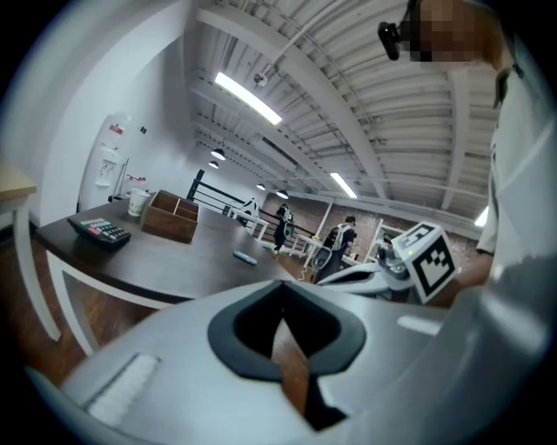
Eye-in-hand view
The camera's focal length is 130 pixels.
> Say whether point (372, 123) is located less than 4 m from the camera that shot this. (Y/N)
Y
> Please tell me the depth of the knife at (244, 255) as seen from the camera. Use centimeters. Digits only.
51.7
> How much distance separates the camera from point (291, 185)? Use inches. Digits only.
218.6
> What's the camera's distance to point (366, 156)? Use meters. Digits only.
2.126
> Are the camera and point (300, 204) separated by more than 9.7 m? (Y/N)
N
